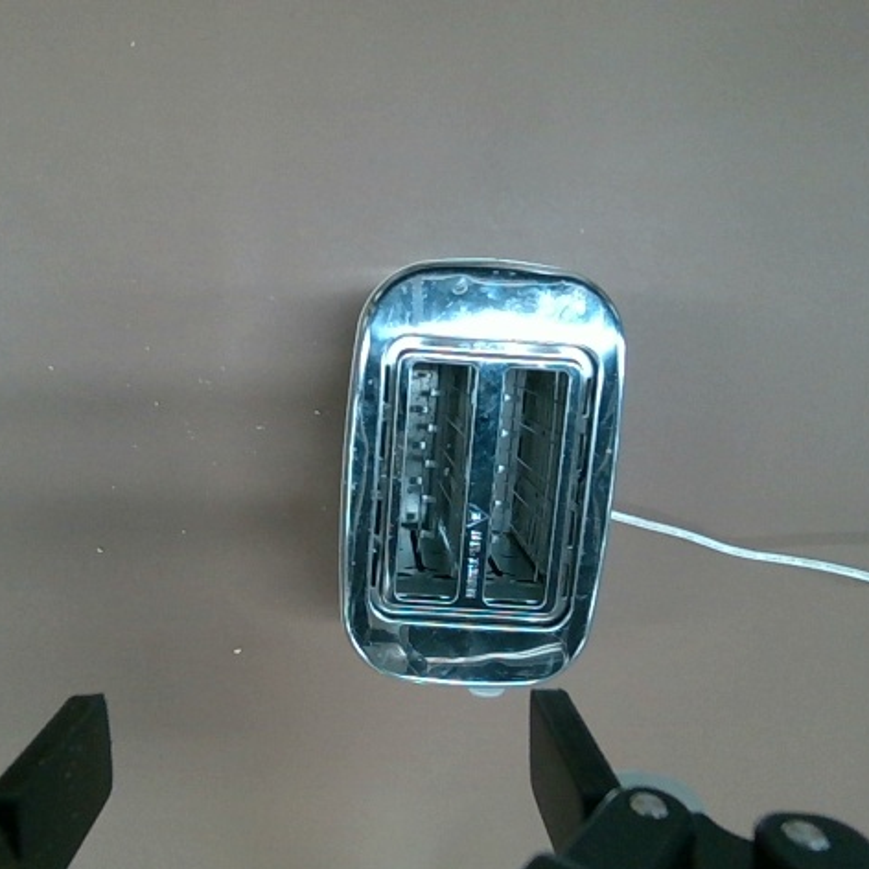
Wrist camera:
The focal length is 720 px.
How far left or right should I steer the arm to line up with the silver two-slot toaster?
Right 8.3 centimetres.
Tool tip moves 15 centimetres along its heading. Still short of the silver two-slot toaster afterwards?
Yes.
Determine the vertical component, in the gripper camera image, of the silver two-slot toaster's offset from the gripper's pointing line.
Up 0.8 centimetres.
